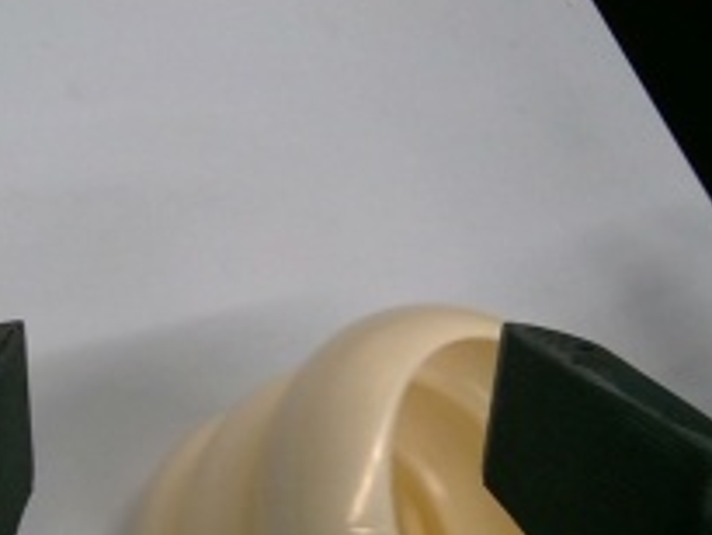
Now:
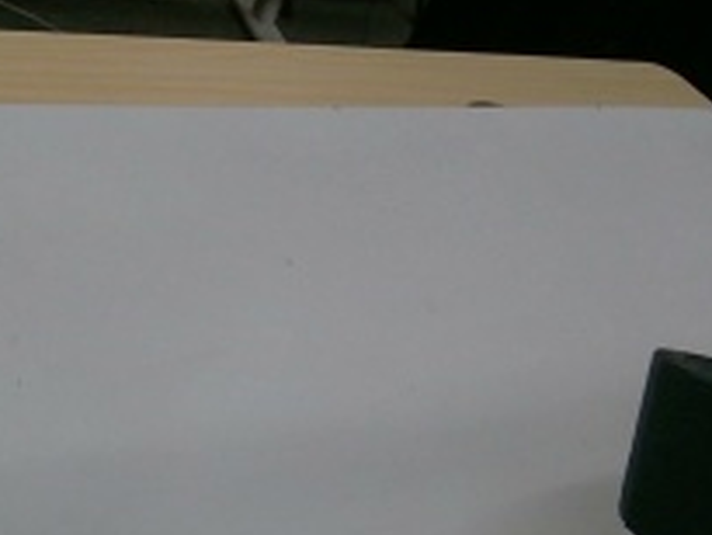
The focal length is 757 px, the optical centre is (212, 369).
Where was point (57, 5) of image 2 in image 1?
out of view
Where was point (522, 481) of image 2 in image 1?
[141, 312]
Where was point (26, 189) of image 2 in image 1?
out of view
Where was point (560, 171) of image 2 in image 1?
out of view
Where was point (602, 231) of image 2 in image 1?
[314, 16]
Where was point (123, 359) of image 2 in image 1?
out of view
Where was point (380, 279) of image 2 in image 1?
[11, 46]
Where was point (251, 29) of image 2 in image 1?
out of view
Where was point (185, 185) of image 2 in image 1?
out of view
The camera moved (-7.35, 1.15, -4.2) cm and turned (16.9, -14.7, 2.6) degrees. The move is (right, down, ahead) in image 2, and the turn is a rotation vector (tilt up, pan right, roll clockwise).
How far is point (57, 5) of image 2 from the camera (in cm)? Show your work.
Match in image 1: out of view, so can't triangulate
Depth by eye ≈ 159.8 cm
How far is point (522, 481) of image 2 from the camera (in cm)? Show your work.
Match in image 1: (141, 312)
Lens distortion: small
With the camera's turn undone = (141, 312) rotated by (-16.9, 14.7, -2.6) degrees = (341, 539)
Parallax in x = 341 − 522 = -181 px
Pixels from centre = 341 − 212 = 129 px
Depth = (focal length × move right − pixels from centre × move ahead) ÷ parallax = (757 × (-7.35) − 129 × (-4.2)) ÷ (-181) = (-5563.95 − (-541.8)) ÷ (-181) = -5022.15 ÷ (-181) = 27.7 cm
